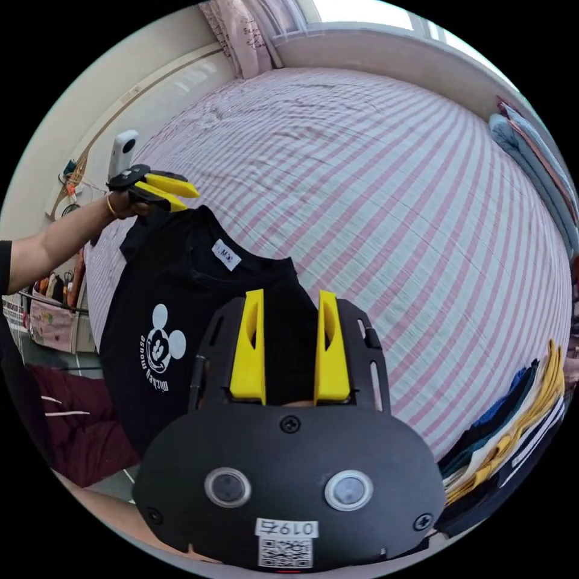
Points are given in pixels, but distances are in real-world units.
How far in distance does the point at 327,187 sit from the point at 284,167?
0.316 ft

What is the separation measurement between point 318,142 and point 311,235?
0.723ft

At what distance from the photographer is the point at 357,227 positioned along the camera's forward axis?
0.669 ft

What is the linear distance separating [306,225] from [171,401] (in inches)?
14.82

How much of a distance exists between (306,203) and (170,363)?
0.348m

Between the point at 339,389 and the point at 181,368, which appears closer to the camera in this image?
the point at 339,389

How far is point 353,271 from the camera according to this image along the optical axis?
19.7 centimetres

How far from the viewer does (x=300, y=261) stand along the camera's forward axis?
0.217m

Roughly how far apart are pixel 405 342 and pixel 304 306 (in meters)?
0.129

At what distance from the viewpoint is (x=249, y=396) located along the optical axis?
0.059 metres

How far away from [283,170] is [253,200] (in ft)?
0.260

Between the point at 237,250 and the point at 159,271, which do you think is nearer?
the point at 237,250

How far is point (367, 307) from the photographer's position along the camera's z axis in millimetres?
187

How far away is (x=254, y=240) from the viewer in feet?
0.779

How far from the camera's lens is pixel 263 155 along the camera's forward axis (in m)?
0.277

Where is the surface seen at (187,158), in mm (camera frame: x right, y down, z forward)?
(-331, -433, 376)

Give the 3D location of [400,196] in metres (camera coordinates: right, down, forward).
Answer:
(0.162, -0.143, 0.195)

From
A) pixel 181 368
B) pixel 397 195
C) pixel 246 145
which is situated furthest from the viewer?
pixel 246 145

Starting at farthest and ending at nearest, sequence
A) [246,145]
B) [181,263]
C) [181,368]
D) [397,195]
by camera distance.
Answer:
[246,145]
[181,263]
[181,368]
[397,195]

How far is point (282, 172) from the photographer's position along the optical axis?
0.823 feet

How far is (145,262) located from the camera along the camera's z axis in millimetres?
311

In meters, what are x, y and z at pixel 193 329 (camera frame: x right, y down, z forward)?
(-0.152, 0.055, 0.238)

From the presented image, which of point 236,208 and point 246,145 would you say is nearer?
point 236,208
